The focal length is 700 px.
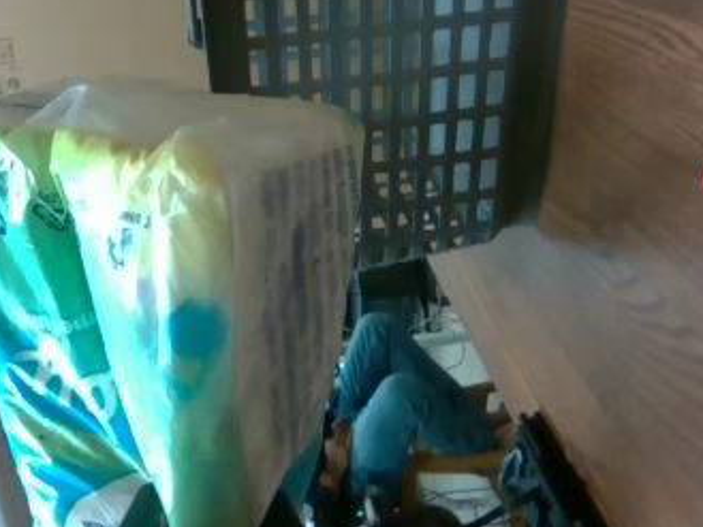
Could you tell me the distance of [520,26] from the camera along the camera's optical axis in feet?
1.81

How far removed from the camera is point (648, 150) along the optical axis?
470 mm

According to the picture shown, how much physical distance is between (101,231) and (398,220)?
21.15 inches

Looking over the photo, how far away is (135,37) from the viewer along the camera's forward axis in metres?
0.88

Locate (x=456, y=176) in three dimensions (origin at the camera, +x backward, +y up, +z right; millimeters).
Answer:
(-601, 73, 84)

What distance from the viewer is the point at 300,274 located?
0.277ft

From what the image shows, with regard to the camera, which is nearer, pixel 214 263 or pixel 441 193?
pixel 214 263

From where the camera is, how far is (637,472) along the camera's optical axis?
0.52 metres

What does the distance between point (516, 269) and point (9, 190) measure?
0.66 metres

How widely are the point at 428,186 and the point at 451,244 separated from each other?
64mm

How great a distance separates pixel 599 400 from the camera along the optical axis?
0.56 metres

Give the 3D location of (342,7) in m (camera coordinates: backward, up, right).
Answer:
(-0.502, 0.183, -0.008)

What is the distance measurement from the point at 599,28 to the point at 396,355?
179.2cm

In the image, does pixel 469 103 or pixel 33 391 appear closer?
pixel 33 391

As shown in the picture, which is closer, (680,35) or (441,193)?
(680,35)

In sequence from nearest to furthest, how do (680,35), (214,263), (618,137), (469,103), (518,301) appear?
(214,263)
(680,35)
(618,137)
(469,103)
(518,301)

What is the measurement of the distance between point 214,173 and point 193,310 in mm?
14

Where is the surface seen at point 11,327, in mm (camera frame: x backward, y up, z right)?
(-88, -9, -46)

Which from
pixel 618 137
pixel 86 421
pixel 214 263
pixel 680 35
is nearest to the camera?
pixel 214 263

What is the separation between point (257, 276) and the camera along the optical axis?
0.245 ft

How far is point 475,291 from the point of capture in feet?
2.72

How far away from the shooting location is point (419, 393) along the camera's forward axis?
1981mm
